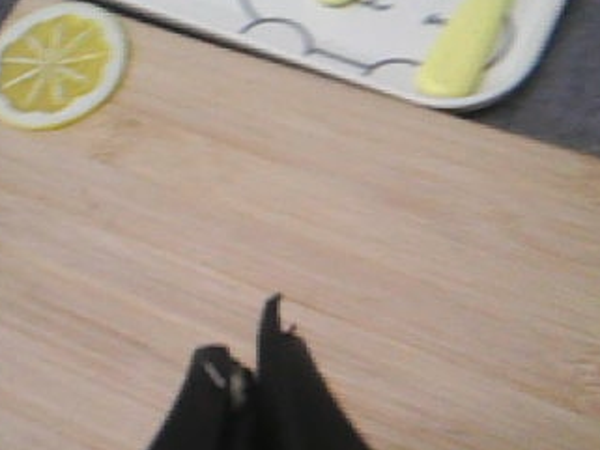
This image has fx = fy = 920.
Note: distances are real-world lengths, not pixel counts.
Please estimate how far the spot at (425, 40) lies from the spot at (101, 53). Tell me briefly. 12.7 centimeters
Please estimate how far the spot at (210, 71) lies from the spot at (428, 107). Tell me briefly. 8.3 centimeters
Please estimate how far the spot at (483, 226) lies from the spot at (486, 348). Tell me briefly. 4.1 centimeters
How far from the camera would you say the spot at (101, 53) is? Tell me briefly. Approximately 35.2 centimeters.
